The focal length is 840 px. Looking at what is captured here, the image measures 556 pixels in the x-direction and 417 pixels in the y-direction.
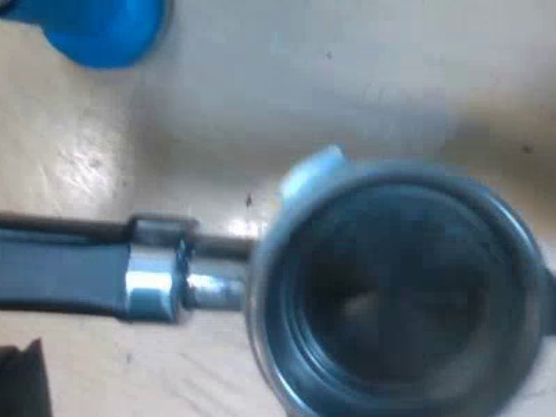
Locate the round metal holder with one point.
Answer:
(397, 322)

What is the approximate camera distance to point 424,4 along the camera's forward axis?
28.6 cm

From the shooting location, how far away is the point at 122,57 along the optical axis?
313 mm

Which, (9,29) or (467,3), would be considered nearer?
(467,3)

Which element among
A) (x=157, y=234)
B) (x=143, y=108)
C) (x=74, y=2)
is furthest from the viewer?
(x=143, y=108)

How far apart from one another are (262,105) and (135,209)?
6.6 cm

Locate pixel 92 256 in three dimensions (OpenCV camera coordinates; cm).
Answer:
(-4.1, 1.1, 19.5)

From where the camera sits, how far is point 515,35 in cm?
27.7

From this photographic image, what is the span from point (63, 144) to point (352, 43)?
0.403ft

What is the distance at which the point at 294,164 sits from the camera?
309 mm

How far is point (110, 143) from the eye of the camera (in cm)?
33.3

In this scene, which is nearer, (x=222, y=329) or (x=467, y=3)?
(x=467, y=3)

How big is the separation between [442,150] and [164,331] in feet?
0.426

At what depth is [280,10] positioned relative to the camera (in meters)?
0.303

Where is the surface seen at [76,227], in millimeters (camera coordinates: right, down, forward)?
(-46, 4, 199)

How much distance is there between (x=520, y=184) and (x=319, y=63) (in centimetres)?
8.3

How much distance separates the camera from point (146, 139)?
1.075 feet

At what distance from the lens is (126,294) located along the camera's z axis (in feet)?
0.637
